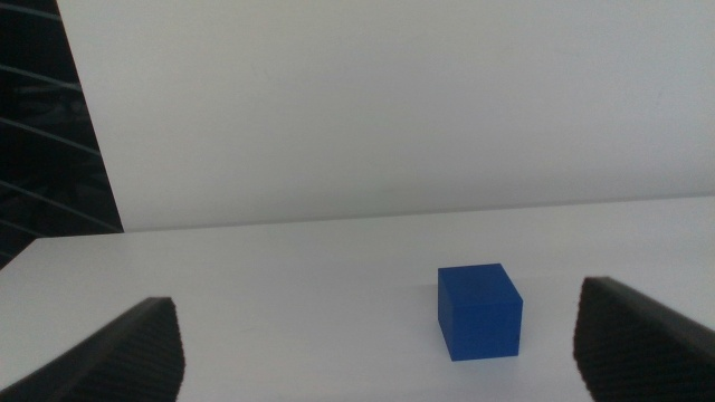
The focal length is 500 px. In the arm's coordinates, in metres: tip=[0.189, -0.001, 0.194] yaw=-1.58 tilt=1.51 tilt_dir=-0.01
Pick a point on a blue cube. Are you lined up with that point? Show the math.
Blue cube: pixel (478, 310)
Where the gripper would land if lowered vertically: below the picture
Error right in the picture ≈ 0.076 m
Error up in the picture ≈ 0.192 m
Picture right, in the arm's axes = (cos(yaw), sin(yaw)) = (cos(-1.58), sin(-1.58)) = (-0.009, -1.000)
Picture up, in the arm's axes = (-sin(yaw), cos(yaw)) = (1.000, -0.009)
Move = error right × picture right + error up × picture up = 0.076 × (-0.009, -1.000) + 0.192 × (1.000, -0.009) = (0.191, -0.078) m
Target = tip + move = (0.189, -0.001) + (0.191, -0.078) = (0.380, -0.079) m
Distance to move = √(0.191² + (-0.078)²) = 0.206 m
Lined up (within 0.02 m)? 0.206 ≥ 0.02, so no
